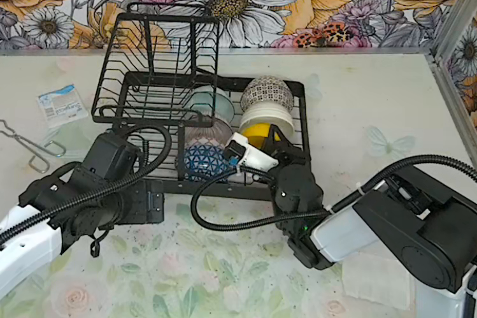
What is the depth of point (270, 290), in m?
0.86
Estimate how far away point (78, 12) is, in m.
1.19
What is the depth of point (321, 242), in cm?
72.1
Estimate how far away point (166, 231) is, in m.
0.93
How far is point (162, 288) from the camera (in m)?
0.86
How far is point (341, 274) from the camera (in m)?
0.88
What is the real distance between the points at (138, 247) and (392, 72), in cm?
76.1
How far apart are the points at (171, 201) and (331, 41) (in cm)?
61.4
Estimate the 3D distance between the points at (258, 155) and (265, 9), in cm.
46.8
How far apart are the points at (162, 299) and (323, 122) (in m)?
0.53
